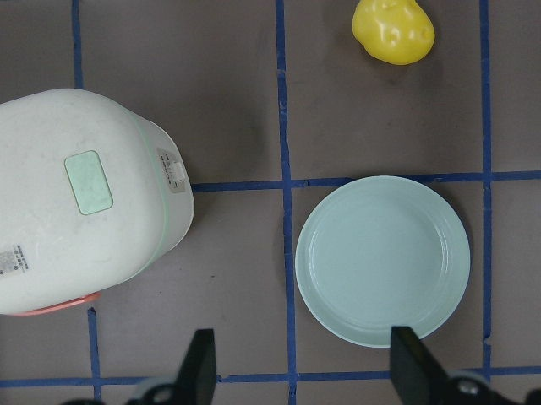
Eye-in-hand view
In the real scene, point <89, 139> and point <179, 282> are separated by 25 centimetres, point to point.
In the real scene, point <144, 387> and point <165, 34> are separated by 44 centimetres, point to point.
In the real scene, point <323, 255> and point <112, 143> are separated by 27 centimetres, point to point.
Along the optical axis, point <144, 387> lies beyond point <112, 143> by 20 centimetres.
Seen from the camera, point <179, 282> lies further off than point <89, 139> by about 20 centimetres.
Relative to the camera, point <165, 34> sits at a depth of 47 centimetres.
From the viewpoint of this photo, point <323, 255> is 47 centimetres away.
